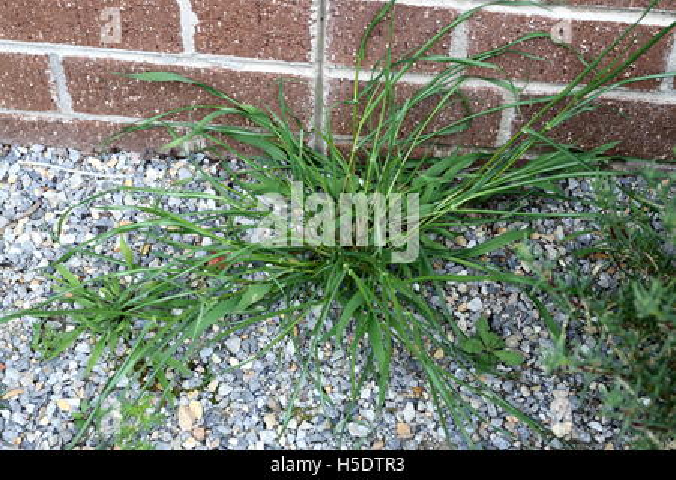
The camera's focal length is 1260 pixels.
(1) The spot at column 2, row 78 is how far from the camera?
Solution: 1224 mm
(2) How far back from the lens is the red brick seen at column 169, row 96?
Solution: 1210 mm
(3) Camera distance of the spot at column 376, row 59?
Solution: 1159 mm
(4) Is the gap between the camera and the spot at column 59, row 255 smaller than 600 mm? (yes/no)
Solution: No
(5) Based on this photo, what's the distance between the red brick seen at column 169, row 96 and the spot at column 59, row 255?
Solution: 186 mm
(6) depth from camera for the spot at column 105, row 54
Solution: 1191 mm
